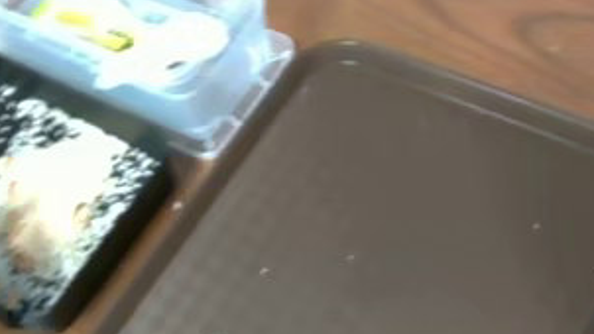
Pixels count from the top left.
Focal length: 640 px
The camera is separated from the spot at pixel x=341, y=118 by 0.522 meters.
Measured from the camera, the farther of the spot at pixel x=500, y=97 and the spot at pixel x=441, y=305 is the spot at pixel x=500, y=97.
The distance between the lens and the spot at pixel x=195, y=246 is 0.480 meters.
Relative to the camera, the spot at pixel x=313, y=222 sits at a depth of 0.477 meters.
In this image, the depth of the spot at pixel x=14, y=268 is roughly 0.492 meters.
